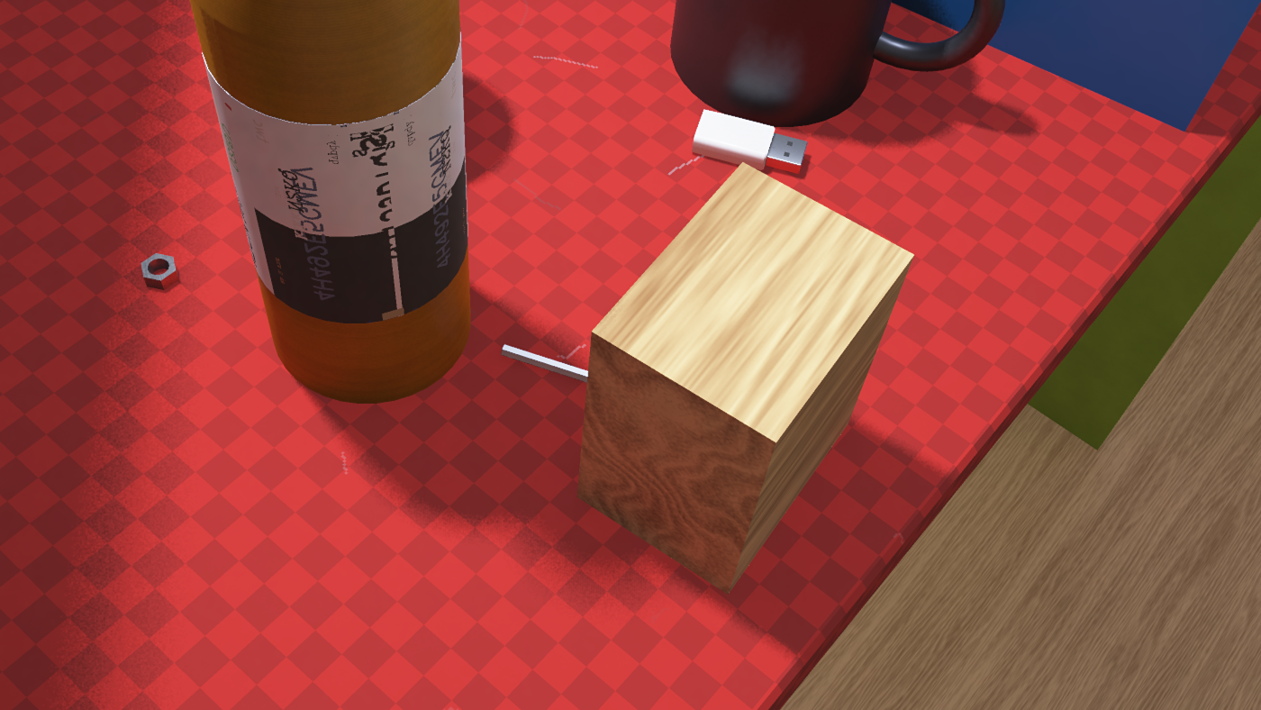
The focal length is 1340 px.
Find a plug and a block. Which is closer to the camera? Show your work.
Plug: at (747, 143), depth ≈ 45.5 cm
Block: at (732, 371), depth ≈ 31.2 cm
Comparison: 31.2 < 45.5
Answer: block
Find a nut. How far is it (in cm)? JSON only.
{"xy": [157, 265], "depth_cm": 41.4}
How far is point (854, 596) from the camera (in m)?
0.371
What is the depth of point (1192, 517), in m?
1.482
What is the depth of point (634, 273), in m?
0.430
